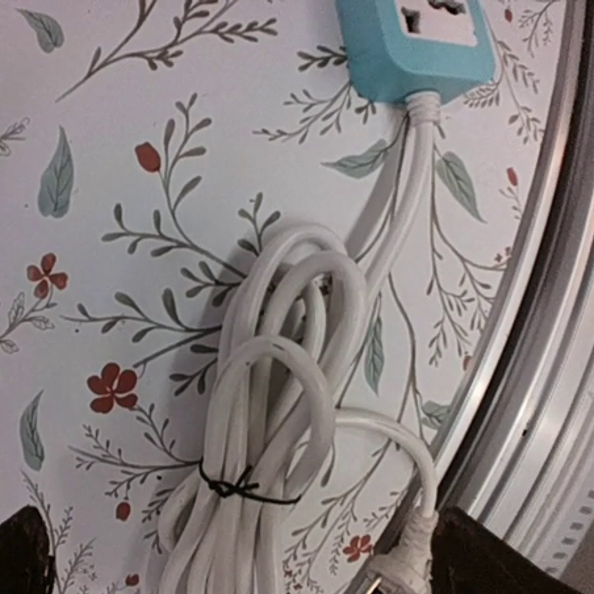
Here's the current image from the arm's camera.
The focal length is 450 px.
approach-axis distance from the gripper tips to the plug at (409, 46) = 89 millimeters.
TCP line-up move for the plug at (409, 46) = 57 millimeters right / 114 millimeters up.
